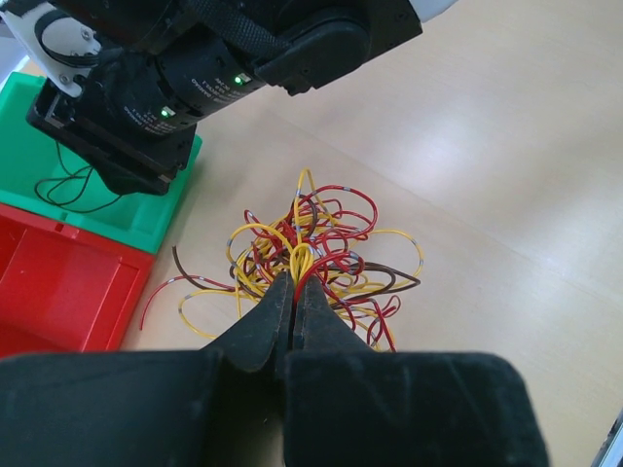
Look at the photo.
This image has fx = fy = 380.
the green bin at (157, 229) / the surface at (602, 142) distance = 407 millimetres
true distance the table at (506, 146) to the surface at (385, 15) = 227 millimetres
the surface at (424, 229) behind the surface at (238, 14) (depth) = 172 millimetres
